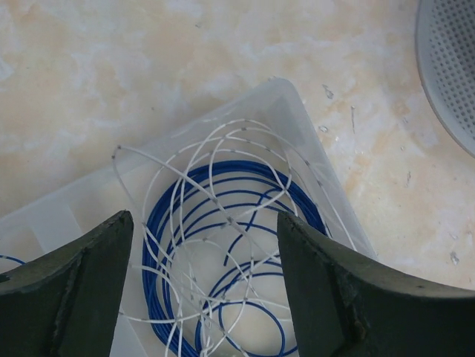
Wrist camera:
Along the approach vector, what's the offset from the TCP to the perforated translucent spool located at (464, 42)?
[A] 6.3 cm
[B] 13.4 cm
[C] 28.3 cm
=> B
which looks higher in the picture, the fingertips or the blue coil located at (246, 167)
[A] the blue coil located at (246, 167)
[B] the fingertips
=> A
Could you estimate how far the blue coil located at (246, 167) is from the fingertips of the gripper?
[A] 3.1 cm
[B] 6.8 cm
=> B
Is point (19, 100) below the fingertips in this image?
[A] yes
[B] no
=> B
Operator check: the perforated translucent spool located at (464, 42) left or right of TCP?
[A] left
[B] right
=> B
